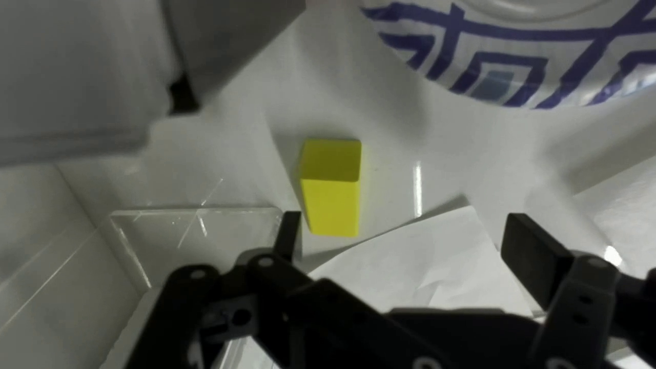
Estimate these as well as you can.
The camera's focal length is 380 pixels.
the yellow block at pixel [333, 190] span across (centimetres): 3
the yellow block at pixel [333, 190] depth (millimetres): 190
